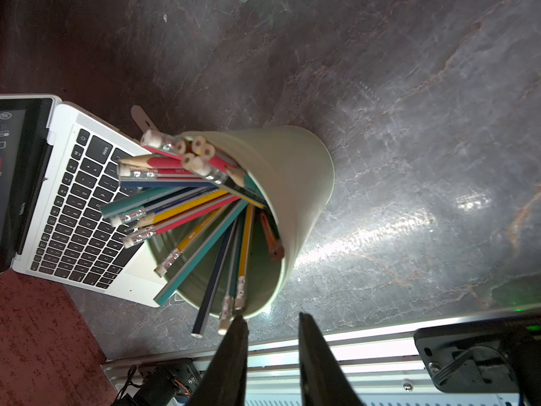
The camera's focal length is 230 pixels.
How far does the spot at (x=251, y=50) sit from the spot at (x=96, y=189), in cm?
21.4 cm

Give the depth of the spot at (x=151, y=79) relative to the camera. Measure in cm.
30.8 cm

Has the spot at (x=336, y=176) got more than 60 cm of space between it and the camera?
nope

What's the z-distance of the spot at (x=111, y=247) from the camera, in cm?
30.2 cm

